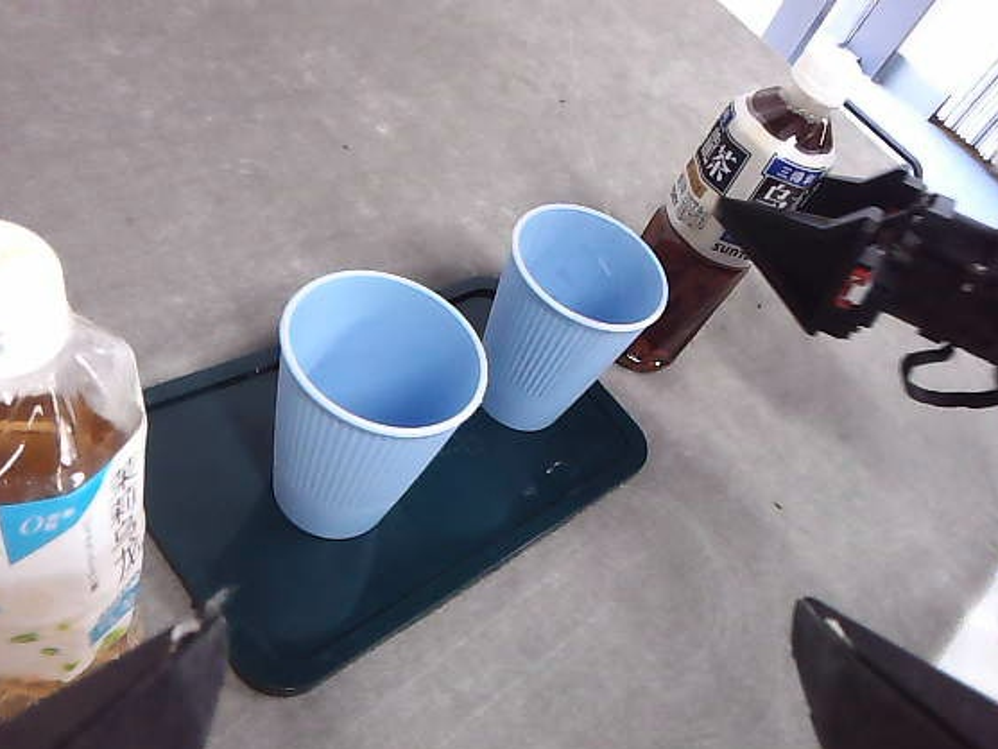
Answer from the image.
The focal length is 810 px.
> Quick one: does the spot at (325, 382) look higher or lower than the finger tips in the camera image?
In the camera image, the spot at (325, 382) appears higher than the finger tips.
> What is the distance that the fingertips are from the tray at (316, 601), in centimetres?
About 26.4 cm straight-line.
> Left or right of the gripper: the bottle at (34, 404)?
Left, that's it.
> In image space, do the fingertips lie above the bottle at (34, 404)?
No.
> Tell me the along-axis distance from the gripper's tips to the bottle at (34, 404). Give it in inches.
Approx. 2.4 in.
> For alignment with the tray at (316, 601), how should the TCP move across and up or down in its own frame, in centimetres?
Go 8.9 cm to the left and 12.9 cm down.
